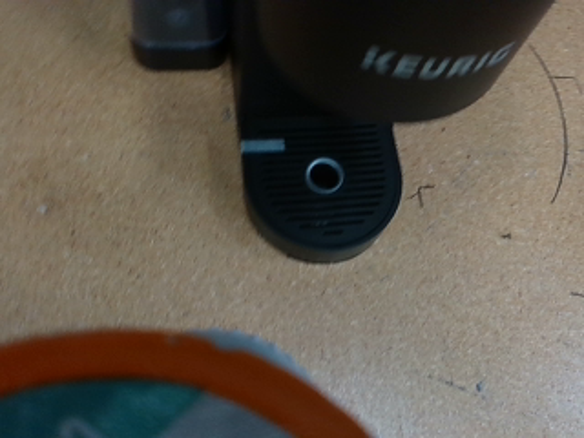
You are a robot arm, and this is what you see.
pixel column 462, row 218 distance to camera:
44 centimetres.
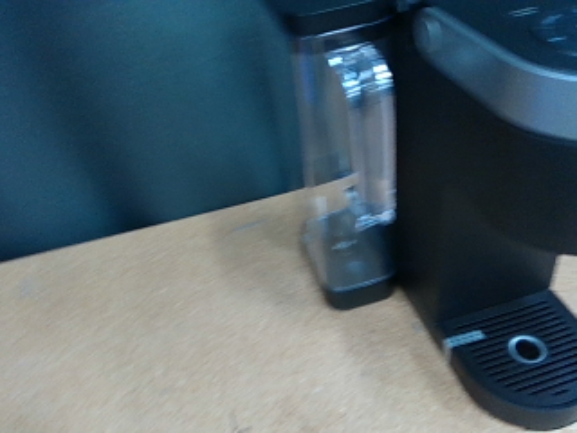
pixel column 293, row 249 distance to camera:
63 centimetres.
